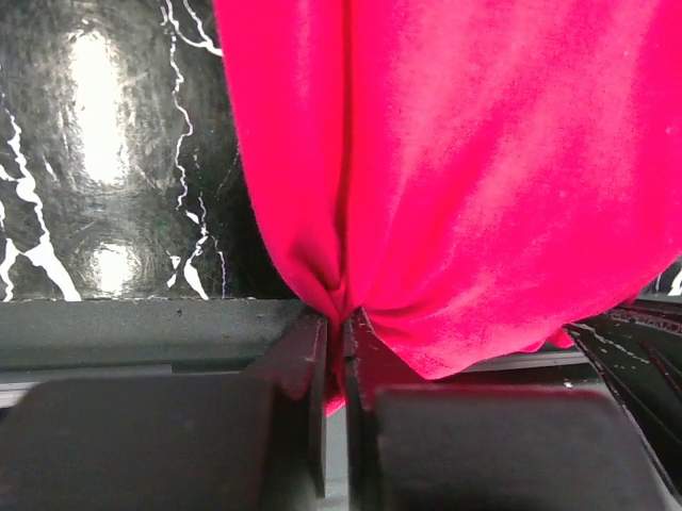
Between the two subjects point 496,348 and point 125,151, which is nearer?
point 125,151

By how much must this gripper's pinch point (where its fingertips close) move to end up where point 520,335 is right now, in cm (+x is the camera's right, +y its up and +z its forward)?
(6.8, -0.9, 0.5)

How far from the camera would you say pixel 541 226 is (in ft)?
0.460

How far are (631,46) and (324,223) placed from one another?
0.104m

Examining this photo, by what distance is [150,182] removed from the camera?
10.6cm

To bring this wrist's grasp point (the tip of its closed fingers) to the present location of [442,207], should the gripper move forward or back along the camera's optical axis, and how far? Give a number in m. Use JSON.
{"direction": "back", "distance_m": 0.022}

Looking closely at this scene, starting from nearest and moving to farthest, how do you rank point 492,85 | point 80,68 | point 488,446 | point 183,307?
point 488,446 → point 80,68 → point 492,85 → point 183,307

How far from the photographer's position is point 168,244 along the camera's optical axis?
0.374 ft

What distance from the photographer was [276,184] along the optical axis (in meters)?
0.110

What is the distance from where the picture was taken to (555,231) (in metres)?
0.143

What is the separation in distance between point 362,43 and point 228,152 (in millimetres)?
43

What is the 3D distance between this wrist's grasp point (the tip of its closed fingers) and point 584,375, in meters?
0.122

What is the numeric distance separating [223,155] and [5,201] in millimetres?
53

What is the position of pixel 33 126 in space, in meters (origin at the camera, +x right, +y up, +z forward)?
(-0.071, 0.031, 0.095)

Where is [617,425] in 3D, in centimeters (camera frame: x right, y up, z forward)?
(2.2, -1.3, 3.2)

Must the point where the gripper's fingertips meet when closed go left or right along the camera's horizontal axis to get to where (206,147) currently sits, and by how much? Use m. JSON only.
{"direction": "left", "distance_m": 0.033}

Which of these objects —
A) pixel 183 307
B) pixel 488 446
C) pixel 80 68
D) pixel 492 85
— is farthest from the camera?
pixel 183 307

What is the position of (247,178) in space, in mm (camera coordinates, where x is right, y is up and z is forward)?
(-25, 21, 108)

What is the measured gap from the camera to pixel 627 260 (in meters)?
0.152

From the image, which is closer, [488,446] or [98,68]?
[488,446]

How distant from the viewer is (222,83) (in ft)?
0.332

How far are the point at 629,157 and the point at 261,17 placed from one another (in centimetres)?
12.5

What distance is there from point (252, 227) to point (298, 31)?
52mm

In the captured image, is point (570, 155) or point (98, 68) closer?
point (98, 68)

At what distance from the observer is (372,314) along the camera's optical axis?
0.417ft

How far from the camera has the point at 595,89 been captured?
0.408 feet

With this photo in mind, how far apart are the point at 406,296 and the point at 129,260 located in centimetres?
8.3
